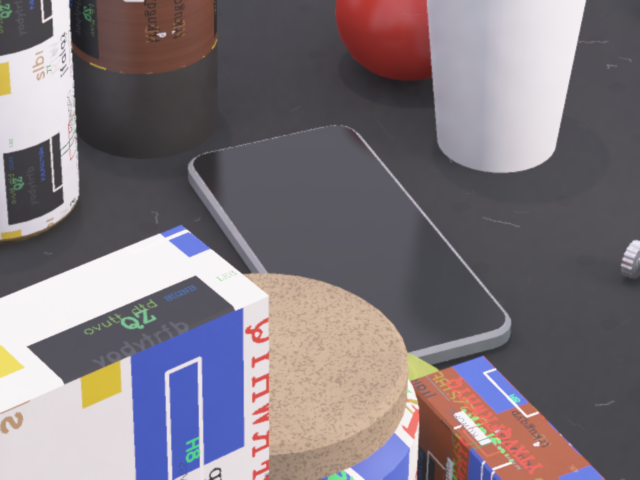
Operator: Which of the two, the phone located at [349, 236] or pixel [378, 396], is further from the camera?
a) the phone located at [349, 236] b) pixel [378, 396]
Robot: a
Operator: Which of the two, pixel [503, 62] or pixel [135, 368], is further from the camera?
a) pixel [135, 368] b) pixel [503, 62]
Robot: b
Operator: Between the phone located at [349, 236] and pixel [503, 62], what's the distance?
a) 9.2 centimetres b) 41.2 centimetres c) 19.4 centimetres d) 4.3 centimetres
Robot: a
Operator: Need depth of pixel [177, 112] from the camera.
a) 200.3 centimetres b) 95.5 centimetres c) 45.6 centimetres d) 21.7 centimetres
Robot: b
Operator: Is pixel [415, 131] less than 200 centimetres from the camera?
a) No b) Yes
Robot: b
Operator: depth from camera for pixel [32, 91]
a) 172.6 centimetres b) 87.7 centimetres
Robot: b
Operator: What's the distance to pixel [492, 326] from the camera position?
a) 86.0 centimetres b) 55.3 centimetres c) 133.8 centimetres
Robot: a
